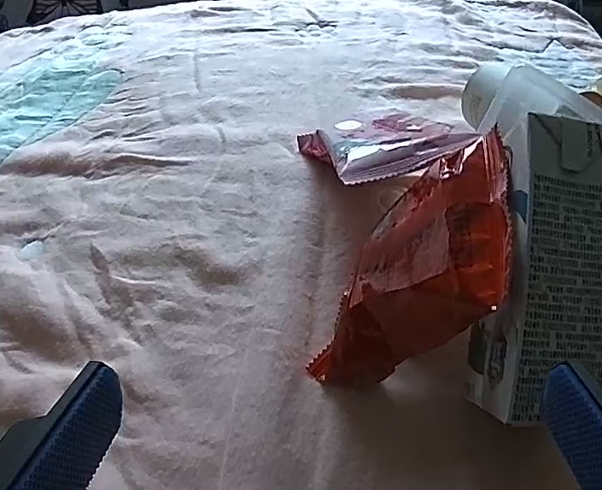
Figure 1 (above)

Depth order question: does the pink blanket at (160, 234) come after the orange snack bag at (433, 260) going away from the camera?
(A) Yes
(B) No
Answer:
A
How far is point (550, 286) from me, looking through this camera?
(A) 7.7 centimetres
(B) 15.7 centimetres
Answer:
B
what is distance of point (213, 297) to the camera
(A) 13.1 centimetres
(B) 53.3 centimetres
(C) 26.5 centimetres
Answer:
C
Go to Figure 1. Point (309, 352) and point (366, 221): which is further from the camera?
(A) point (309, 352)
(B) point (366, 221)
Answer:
B
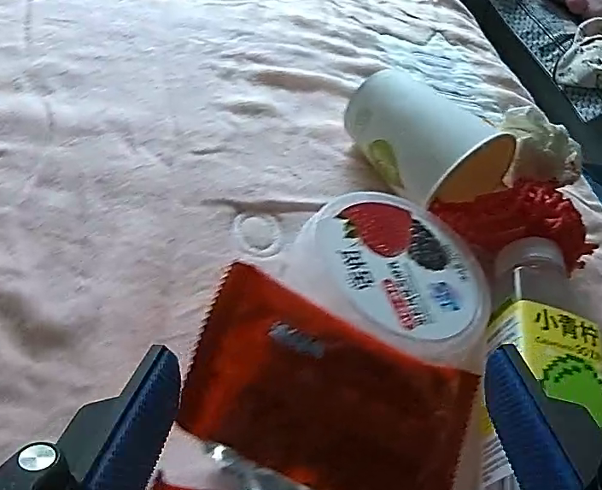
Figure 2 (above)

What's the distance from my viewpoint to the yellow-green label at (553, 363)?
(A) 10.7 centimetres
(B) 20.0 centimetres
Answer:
B
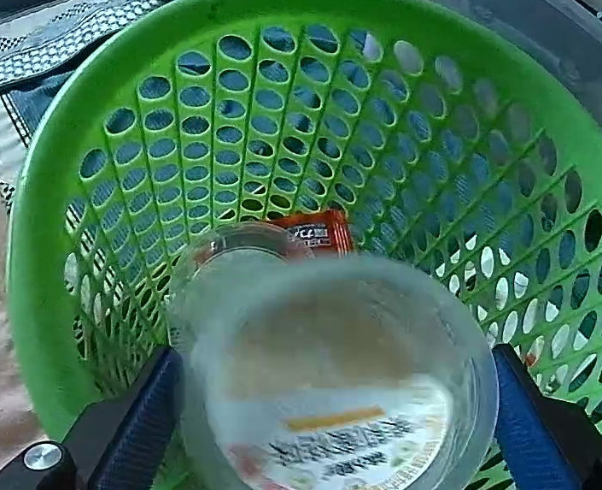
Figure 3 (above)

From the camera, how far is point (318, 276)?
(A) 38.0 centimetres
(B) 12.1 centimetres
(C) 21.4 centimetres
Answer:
B
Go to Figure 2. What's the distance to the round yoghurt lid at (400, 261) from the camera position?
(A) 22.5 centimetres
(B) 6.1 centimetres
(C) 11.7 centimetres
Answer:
A
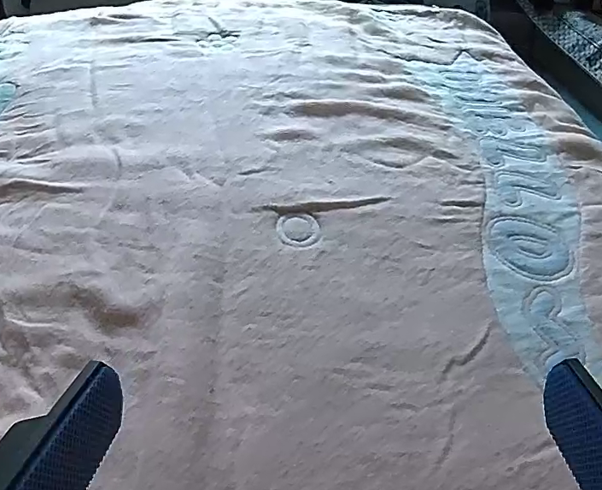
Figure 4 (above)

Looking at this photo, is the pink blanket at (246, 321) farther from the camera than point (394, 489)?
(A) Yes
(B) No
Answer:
A
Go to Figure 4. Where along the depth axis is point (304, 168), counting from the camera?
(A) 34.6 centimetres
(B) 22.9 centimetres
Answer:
A
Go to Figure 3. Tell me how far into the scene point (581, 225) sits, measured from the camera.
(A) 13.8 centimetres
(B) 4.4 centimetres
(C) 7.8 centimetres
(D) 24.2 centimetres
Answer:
D
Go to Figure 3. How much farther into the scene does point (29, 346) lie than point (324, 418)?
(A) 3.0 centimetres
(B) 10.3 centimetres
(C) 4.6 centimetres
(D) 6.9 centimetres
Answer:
A
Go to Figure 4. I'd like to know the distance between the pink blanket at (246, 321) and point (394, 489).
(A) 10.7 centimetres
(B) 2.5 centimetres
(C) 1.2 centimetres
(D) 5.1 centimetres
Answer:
A
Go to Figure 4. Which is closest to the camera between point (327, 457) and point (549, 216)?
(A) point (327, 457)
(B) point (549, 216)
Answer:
A
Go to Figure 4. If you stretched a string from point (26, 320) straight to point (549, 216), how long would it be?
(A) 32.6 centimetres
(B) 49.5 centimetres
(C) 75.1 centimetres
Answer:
A
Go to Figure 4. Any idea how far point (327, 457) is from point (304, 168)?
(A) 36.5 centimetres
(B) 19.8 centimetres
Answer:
B
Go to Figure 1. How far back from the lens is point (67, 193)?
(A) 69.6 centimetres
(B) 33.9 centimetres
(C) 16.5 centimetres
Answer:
B
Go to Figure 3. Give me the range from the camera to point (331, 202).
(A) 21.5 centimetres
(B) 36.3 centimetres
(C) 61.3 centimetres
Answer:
B
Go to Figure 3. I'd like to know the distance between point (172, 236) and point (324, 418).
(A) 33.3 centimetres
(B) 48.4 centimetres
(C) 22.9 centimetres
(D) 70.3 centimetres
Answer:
C
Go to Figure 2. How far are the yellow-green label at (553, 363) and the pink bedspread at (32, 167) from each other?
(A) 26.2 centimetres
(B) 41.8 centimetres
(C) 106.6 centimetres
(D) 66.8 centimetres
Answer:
A
